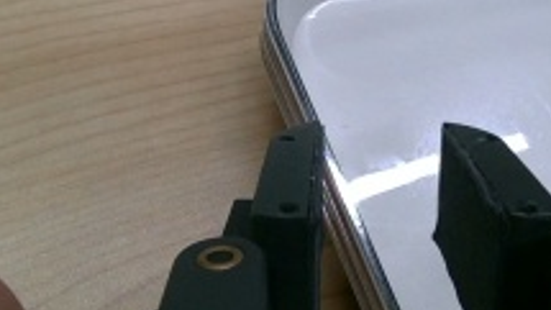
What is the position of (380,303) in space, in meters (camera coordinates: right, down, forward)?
(0.018, 0.025, 0.092)

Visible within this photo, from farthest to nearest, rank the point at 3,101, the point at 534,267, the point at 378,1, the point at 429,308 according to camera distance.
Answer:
1. the point at 378,1
2. the point at 3,101
3. the point at 429,308
4. the point at 534,267

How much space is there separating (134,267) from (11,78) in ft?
0.20

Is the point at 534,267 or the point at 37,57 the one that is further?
the point at 37,57

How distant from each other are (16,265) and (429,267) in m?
0.09

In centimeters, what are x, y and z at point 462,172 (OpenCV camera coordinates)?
(2.8, 0.3, 8.1)

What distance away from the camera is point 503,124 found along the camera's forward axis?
0.16 m

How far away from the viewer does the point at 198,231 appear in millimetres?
137

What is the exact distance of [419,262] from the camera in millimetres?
132

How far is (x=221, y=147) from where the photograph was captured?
0.487ft

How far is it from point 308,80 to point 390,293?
0.08 meters

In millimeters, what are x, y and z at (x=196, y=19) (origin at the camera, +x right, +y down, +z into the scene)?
(-23, -40, 167)

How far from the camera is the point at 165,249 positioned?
0.441ft

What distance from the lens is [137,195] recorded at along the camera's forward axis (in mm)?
139

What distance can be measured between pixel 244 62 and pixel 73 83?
0.05 meters

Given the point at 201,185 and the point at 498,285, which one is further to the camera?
the point at 201,185

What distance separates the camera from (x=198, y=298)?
6.2 cm

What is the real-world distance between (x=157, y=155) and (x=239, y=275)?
0.08m

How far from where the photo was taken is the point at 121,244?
13.4cm

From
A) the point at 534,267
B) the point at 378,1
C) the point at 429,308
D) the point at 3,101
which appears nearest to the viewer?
the point at 534,267

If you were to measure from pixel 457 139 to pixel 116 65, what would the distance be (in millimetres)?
102

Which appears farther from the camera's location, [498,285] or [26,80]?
[26,80]

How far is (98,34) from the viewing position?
0.16 metres
